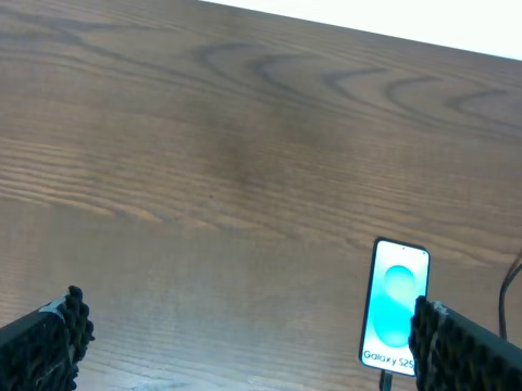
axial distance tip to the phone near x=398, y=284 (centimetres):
28.6
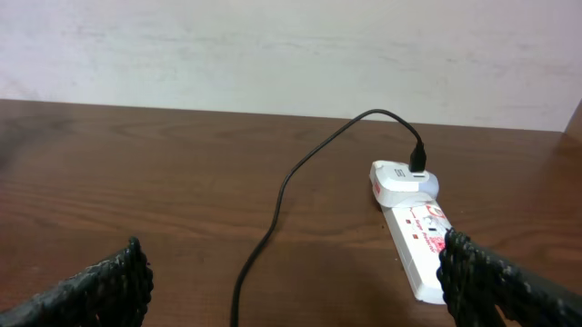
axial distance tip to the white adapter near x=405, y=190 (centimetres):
21.7
